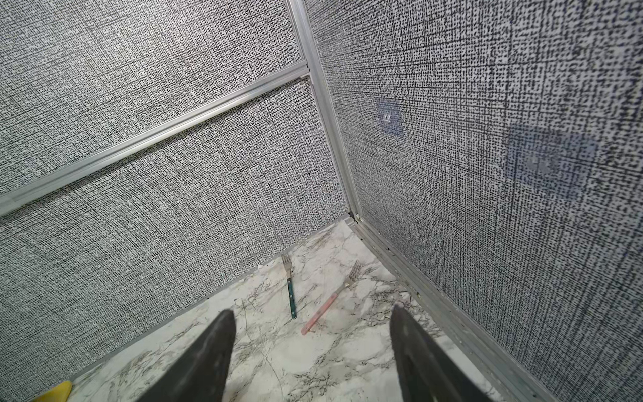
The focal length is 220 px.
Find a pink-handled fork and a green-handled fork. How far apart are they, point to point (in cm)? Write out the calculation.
Pink-handled fork: pixel (351, 278), depth ≈ 60.2 cm
Green-handled fork: pixel (286, 261), depth ≈ 73.4 cm
Gap in the image plane ≈ 19.0 cm
Depth gap = 73.4 - 60.2 = 13.2 cm
Total distance = √(gap in the image plane² + depth gap²) = √(19.0² + 13.2²) = 23.1 cm
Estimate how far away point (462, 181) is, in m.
0.34
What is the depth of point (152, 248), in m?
0.65
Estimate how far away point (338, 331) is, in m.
0.51
